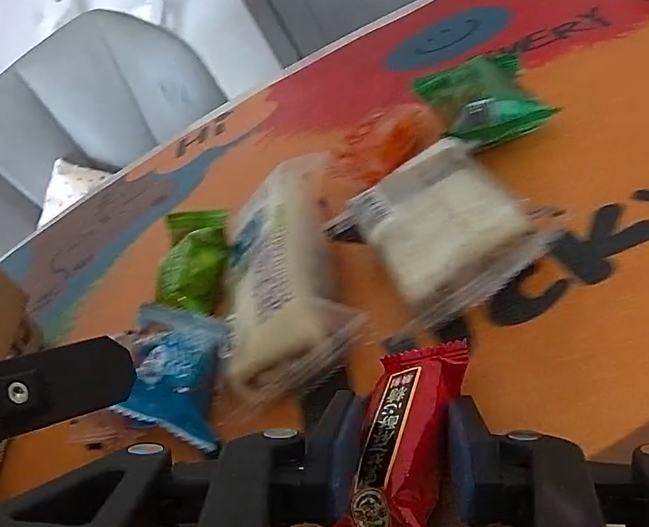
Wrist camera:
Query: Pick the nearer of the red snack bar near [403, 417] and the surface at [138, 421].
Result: The red snack bar near [403, 417]
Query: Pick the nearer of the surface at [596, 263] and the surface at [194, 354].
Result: The surface at [596, 263]
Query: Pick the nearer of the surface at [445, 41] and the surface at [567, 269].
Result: The surface at [567, 269]
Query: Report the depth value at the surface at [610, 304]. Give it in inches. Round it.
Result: ~7 inches
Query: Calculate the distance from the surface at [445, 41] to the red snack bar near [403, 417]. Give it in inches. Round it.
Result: ~13 inches
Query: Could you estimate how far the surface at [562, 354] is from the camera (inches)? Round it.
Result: ~7 inches
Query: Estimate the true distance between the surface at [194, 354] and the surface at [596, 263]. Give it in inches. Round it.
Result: ~6 inches
